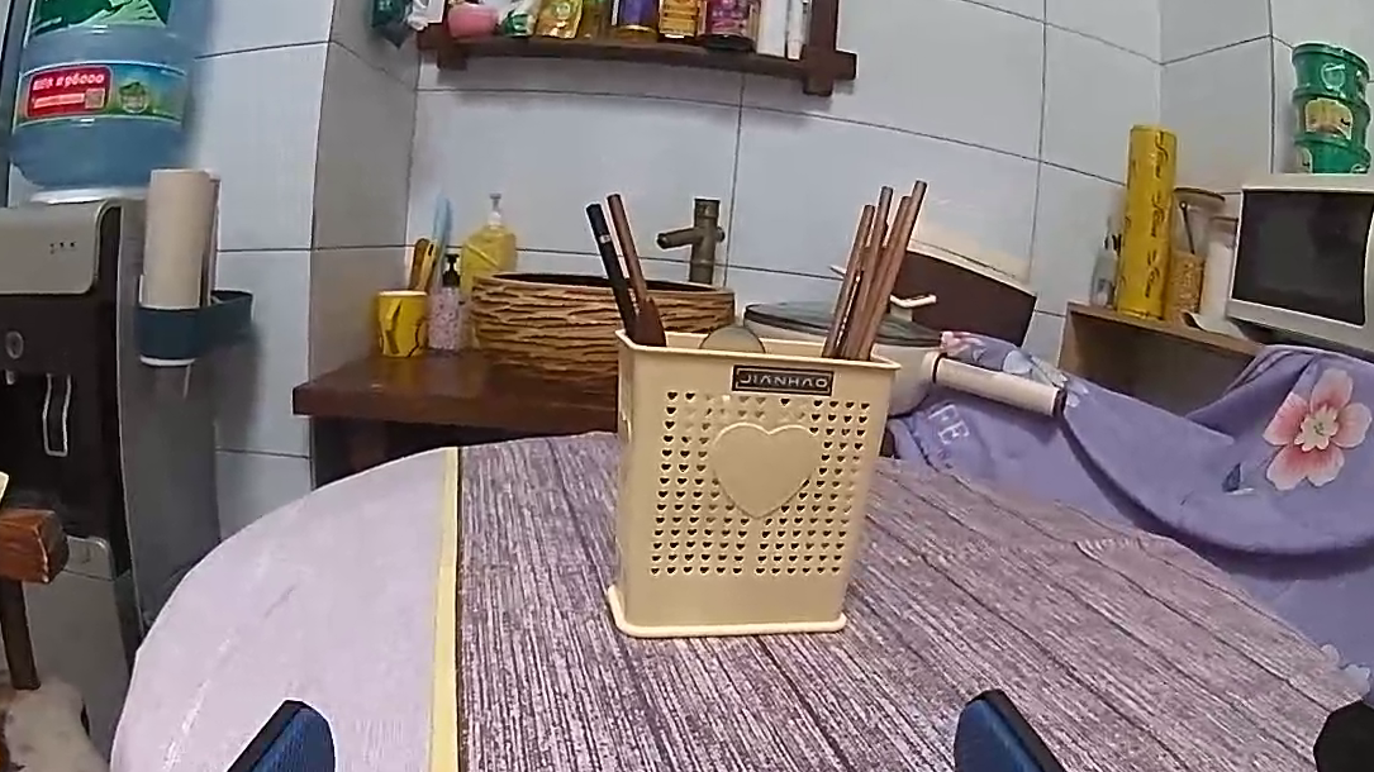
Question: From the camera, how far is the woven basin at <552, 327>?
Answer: 0.973 meters

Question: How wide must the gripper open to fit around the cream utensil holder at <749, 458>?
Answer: 0.133 meters

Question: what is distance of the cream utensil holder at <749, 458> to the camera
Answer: 0.386 meters

